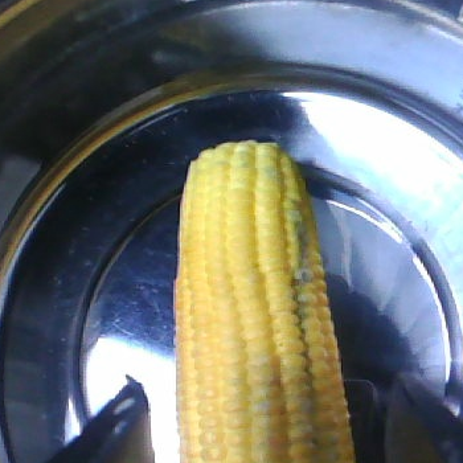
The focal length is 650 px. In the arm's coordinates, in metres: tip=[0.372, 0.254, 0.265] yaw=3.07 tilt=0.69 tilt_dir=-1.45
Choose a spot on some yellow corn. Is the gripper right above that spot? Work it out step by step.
Yellow corn: pixel (254, 382)
Where the gripper would land: (296, 433)
Error right in the image ~ -0.010 m
Error up in the image ~ 0.012 m
Image right, in the arm's axes = (cos(yaw), sin(yaw)) = (cos(3.07), sin(3.07)) = (-0.997, 0.072)
Image up, in the arm's axes = (-sin(yaw), cos(yaw)) = (-0.072, -0.997)
Move = error right * image right + error up * image up = -0.010 * (-0.997, 0.072) + 0.012 * (-0.072, -0.997) = (0.009, -0.013) m
Goal = tip + move = (0.372, 0.254) + (0.009, -0.013) = (0.381, 0.241) m
Distance to move = sqrt(0.009**2 + (-0.013)**2) = 0.016 m
Lined up (within 0.02 m)? 0.016 < 0.02, so yes
